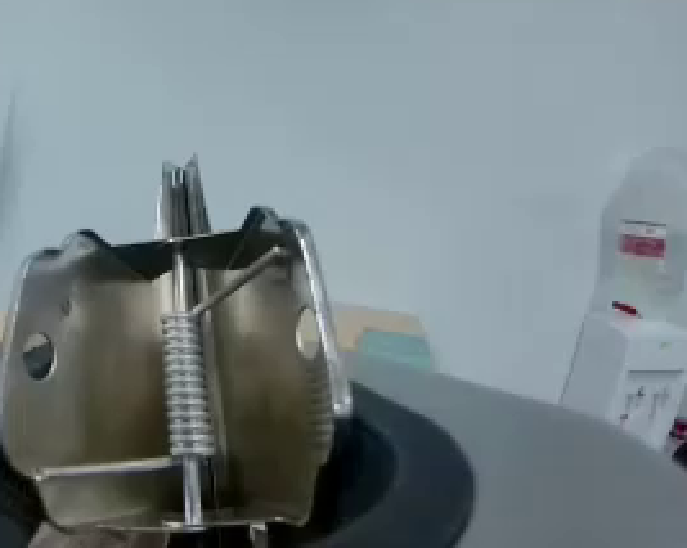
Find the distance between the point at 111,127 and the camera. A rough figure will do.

Roughly 5 ft.

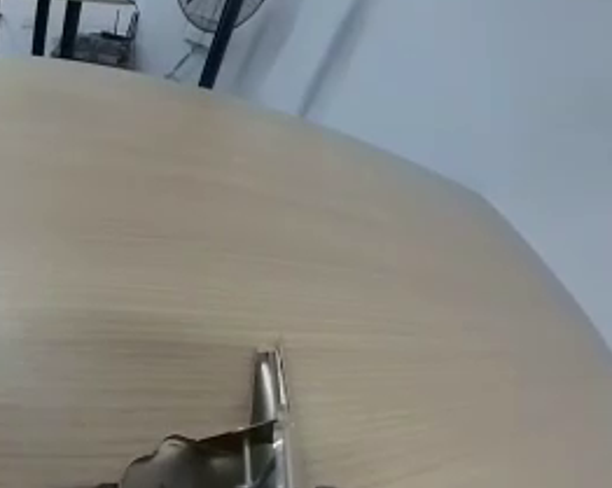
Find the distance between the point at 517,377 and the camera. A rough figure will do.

Roughly 1 ft.

